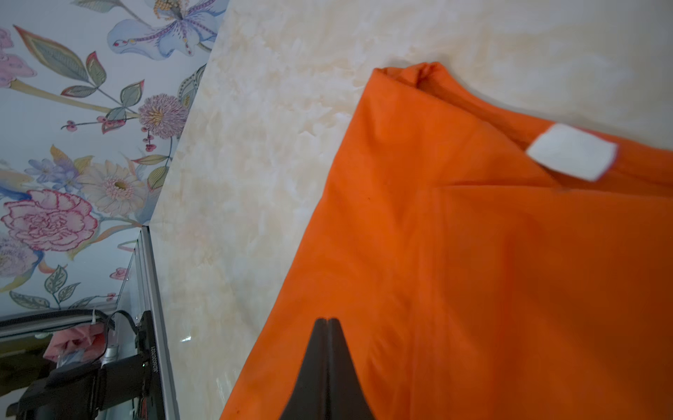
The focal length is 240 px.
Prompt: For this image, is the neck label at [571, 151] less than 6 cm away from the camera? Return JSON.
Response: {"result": false}

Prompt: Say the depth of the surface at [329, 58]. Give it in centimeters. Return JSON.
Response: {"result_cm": 22.1}

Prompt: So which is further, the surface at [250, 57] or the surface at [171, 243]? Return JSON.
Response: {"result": "surface at [171, 243]"}

